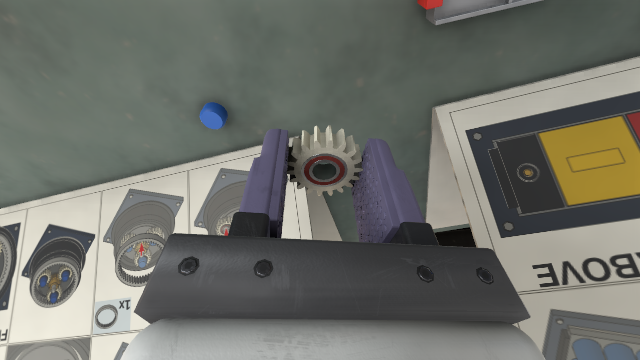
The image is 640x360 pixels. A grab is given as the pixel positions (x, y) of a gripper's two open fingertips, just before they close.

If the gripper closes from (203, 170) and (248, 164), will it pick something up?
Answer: No

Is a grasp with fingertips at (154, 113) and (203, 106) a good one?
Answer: No

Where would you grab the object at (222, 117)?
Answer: [[188, 99], [239, 126]]

